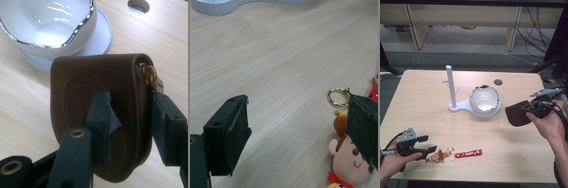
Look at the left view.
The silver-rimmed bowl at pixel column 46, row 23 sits 281mm from the camera.
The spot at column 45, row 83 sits 285mm from the camera.
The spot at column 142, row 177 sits 232mm from the camera.
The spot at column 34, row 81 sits 285mm from the camera.
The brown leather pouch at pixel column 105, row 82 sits 100mm from the camera.
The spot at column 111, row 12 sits 354mm from the camera.
